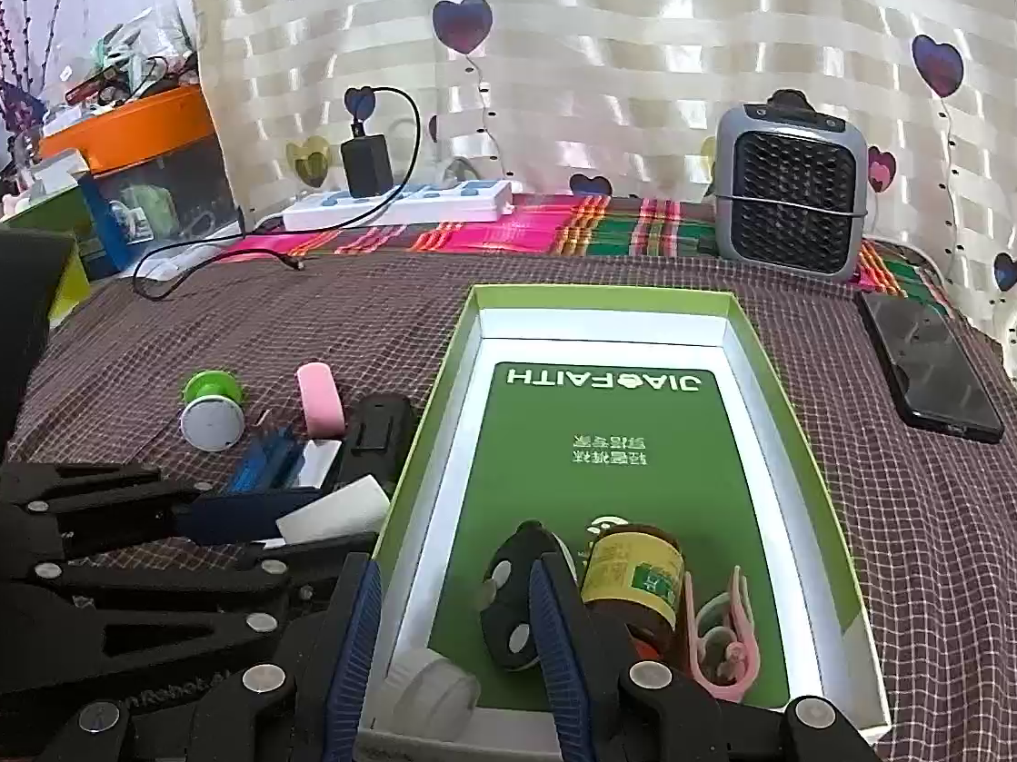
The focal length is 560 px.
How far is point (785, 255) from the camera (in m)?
0.344
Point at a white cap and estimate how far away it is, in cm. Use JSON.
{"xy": [436, 693], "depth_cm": 13.8}
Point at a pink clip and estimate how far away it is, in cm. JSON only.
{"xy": [722, 629], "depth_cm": 14.5}
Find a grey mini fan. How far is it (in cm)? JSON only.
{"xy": [791, 193], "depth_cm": 31.9}
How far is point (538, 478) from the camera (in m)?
0.230
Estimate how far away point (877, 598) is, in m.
0.155
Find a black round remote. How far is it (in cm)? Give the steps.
Pixel: (513, 602)
Opposite edges: (493, 662), (545, 528)
Span in the image = sqrt((545 - 493)**2 + (662 - 528)**2) = 144 px
Actual span ~ 4.5 cm
Distance = focal length * actual span / span in the image = 560 * 4.5 / 144 = 17.5 cm
